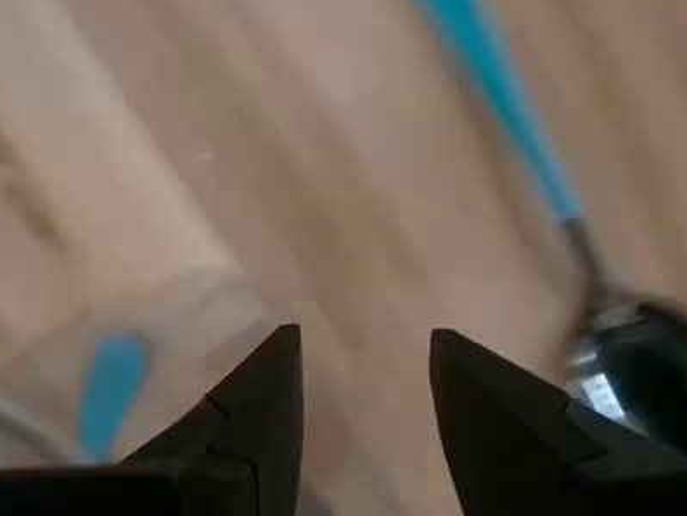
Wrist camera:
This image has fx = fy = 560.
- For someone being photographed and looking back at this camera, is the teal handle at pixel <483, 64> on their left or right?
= left
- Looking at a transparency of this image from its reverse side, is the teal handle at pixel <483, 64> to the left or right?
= left
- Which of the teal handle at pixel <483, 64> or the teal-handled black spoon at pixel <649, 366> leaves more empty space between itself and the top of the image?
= the teal-handled black spoon
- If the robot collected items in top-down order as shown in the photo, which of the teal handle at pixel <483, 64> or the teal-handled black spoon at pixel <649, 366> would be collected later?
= the teal-handled black spoon
